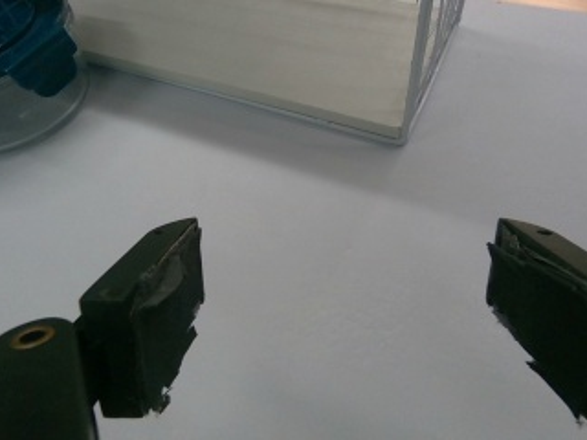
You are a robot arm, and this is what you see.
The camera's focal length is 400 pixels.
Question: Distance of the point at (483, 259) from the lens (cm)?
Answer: 21.6 cm

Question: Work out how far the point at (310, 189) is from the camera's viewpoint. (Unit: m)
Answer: 0.254 m

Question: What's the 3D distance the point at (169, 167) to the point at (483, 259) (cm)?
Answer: 20.8 cm

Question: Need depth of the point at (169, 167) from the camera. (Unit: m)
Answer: 0.277 m

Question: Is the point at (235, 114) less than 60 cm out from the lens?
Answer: yes

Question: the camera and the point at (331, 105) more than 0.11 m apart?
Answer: yes

